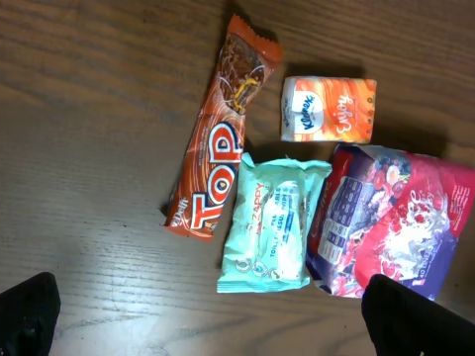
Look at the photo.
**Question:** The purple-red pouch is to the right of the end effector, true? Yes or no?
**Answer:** yes

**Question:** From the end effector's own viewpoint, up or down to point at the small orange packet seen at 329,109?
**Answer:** up

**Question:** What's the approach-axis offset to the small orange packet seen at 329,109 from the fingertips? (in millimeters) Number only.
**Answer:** 179

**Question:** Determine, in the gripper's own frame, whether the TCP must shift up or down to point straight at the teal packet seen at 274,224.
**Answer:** down

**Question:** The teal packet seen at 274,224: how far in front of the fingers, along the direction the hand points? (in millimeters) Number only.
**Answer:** 148

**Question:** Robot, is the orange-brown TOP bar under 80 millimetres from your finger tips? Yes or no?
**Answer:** no

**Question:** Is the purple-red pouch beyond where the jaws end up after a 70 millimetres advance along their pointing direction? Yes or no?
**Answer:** yes

